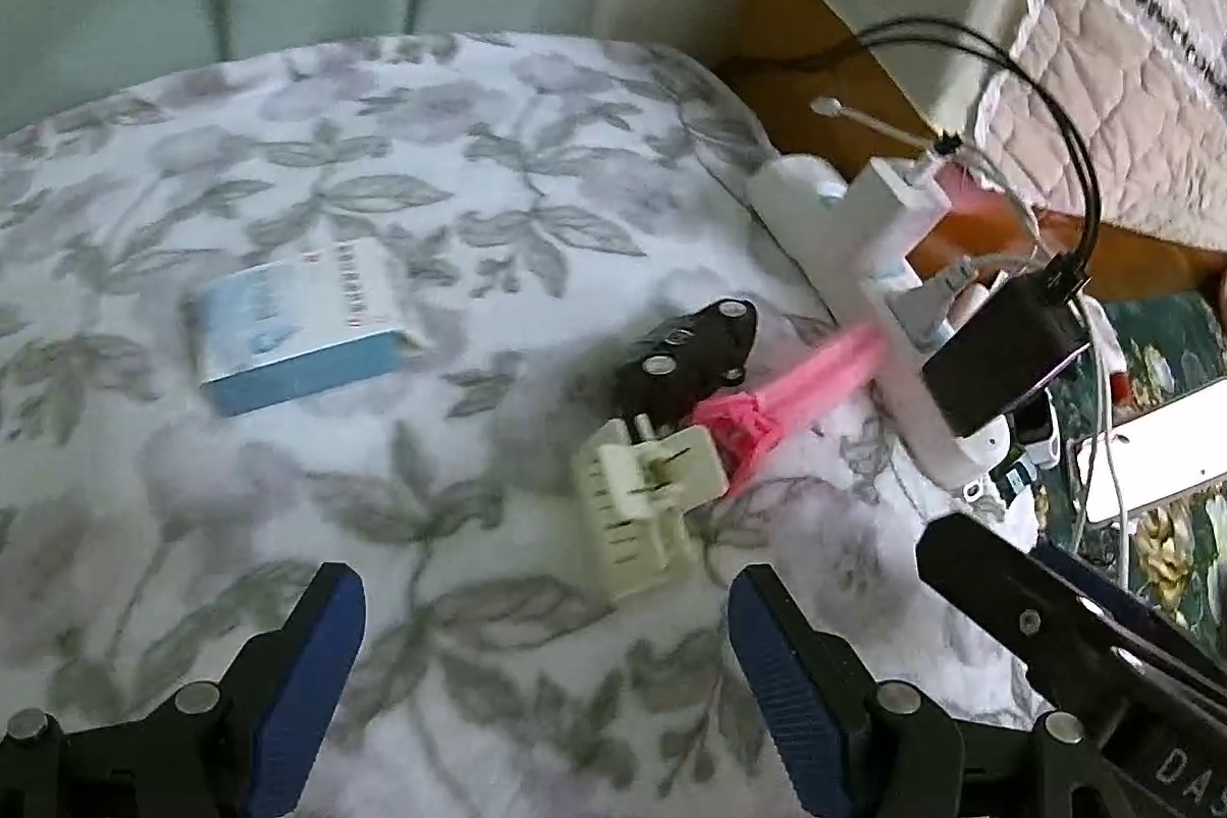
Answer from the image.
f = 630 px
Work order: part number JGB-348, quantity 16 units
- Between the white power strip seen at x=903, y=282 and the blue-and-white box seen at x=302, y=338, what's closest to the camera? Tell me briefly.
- The blue-and-white box is closest.
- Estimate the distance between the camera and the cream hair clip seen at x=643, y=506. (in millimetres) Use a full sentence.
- The camera is 172mm from the cream hair clip seen at x=643, y=506.
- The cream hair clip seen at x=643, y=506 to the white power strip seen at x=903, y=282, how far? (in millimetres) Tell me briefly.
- About 193mm.
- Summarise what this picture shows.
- A gripper's dark jaws reach towards a small box and a cluster of cream, black and pink clip-like items on a floral cloth, with chargers and cables plugged into a power strip on the right.
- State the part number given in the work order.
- JGB-348
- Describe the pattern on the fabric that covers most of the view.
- grey leaves and pale purple flowers
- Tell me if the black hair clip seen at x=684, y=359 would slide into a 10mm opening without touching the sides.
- Nope
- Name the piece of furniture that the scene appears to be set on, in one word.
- Bed
